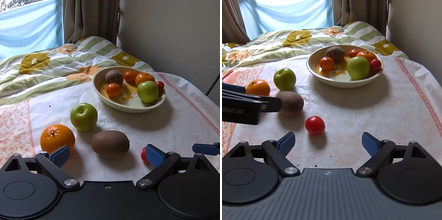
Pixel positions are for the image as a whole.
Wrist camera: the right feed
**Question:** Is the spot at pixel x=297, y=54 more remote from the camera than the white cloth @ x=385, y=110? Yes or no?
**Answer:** Yes

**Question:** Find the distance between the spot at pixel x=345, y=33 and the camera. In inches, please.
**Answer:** ~40.2in

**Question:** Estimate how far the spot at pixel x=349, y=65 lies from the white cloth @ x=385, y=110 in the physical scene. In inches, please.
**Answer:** ~4.9in

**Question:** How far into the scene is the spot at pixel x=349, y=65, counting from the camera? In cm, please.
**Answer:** ~26.8cm

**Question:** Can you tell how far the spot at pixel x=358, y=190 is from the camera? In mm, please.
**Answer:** ~45mm

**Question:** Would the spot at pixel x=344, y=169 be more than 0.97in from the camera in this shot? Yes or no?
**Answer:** Yes

